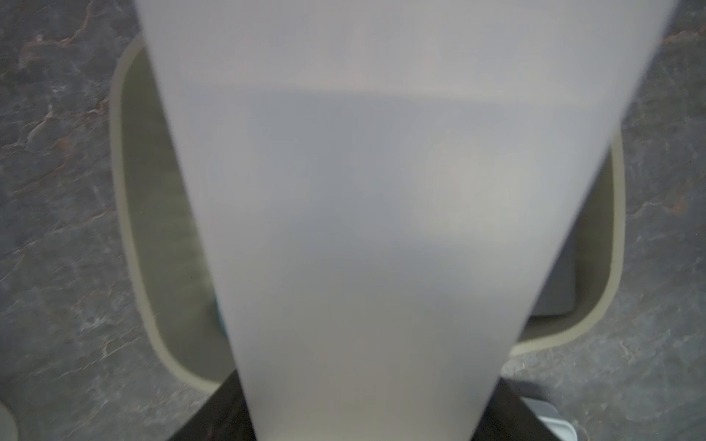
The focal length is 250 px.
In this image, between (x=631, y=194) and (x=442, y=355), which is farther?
(x=631, y=194)

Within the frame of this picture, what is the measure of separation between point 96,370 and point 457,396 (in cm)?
35.5

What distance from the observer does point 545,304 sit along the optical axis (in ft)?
0.607

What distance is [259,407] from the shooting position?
5.7cm

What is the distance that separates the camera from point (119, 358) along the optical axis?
24.6 cm

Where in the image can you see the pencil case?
[362, 229]

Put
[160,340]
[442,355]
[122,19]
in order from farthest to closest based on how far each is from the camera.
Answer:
[122,19] > [160,340] > [442,355]

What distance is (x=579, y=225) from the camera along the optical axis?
0.181m

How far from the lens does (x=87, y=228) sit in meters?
0.241

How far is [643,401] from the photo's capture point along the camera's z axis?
24.7 cm

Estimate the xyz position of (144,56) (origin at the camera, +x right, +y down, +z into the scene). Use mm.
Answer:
(-151, -108, 176)

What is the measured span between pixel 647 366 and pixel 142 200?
0.480 m

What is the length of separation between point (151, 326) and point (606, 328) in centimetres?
40.4

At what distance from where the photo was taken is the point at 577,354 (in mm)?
246

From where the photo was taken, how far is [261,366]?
56 mm

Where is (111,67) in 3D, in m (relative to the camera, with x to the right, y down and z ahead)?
(-0.232, -0.134, 0.235)

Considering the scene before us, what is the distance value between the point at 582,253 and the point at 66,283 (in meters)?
0.456

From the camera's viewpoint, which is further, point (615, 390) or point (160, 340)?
point (615, 390)
